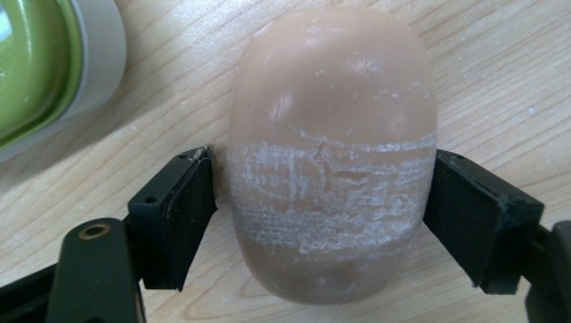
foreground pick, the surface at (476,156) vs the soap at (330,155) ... The soap at (330,155).
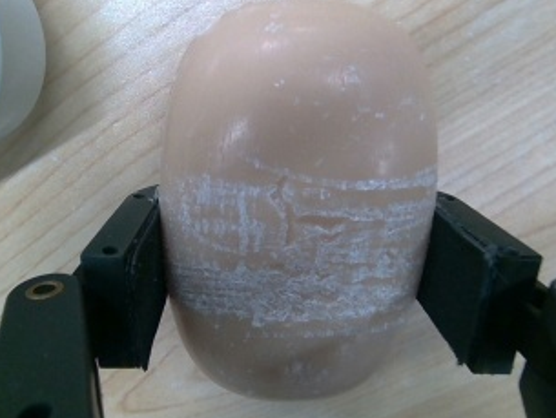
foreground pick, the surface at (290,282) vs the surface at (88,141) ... The surface at (290,282).
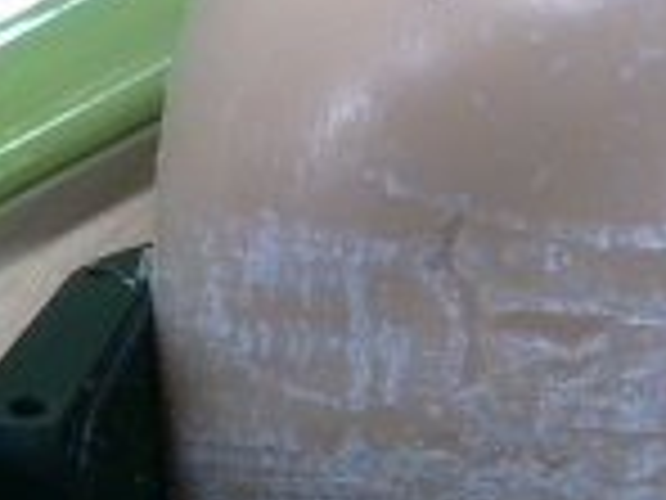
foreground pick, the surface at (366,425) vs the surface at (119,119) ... The surface at (366,425).
